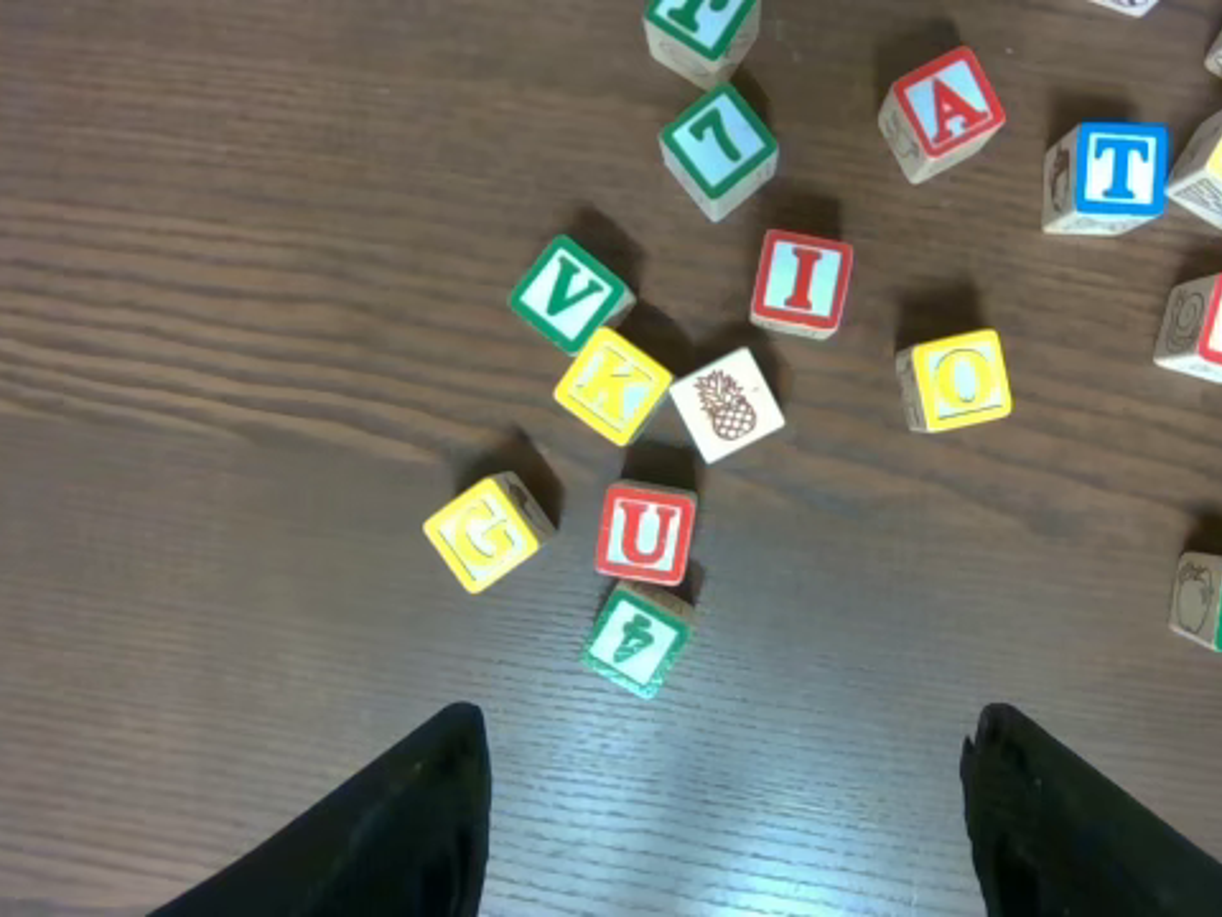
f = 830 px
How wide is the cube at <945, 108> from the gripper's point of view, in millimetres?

38 mm

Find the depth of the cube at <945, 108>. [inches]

10.7 in

